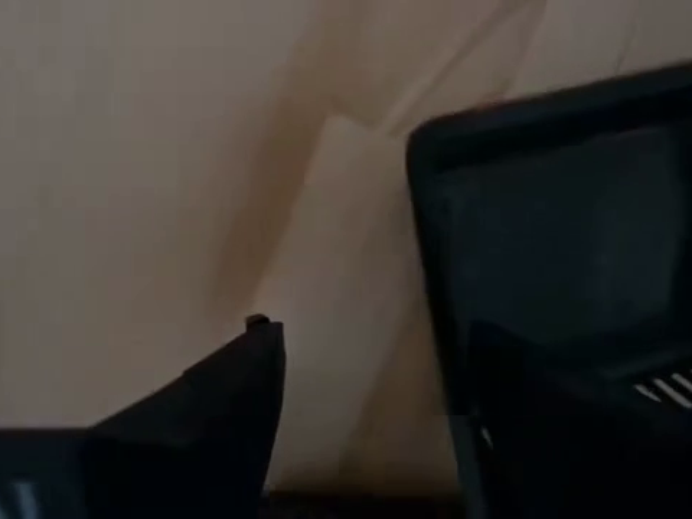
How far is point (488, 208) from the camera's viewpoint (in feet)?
0.502

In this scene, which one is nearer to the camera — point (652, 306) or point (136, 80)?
point (136, 80)

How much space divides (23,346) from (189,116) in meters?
0.089

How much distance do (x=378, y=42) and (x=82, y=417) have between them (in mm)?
155

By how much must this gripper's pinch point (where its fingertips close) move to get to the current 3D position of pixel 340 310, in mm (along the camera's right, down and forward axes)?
(-11, -2, 52)

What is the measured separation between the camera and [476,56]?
6.06 inches

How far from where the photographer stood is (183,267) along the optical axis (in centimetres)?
14.9

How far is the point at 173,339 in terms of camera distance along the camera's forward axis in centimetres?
15.3

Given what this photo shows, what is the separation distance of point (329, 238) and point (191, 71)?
0.066 meters

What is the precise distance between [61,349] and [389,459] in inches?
4.76

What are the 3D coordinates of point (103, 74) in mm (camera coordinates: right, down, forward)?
(-71, -54, 135)

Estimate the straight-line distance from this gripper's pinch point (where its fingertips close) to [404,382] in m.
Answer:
0.069

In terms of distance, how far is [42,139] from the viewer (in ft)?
0.442

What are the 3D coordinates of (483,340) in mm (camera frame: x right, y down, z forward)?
(28, 17, 96)

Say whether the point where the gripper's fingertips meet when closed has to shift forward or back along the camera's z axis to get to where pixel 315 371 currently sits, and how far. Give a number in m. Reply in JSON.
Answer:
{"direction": "forward", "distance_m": 0.055}

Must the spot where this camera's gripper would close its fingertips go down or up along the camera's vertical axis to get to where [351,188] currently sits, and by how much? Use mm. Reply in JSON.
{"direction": "up", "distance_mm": 44}

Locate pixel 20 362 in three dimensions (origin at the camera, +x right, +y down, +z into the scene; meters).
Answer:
(-0.102, 0.032, 0.144)

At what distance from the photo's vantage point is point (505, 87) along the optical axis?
0.157 meters

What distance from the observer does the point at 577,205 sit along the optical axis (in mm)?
157

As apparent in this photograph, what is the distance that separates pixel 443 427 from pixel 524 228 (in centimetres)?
8.2

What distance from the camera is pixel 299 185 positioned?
0.151m

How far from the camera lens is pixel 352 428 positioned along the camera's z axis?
171 millimetres

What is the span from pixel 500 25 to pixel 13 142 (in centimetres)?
15.4

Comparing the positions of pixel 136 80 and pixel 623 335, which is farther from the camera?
pixel 623 335
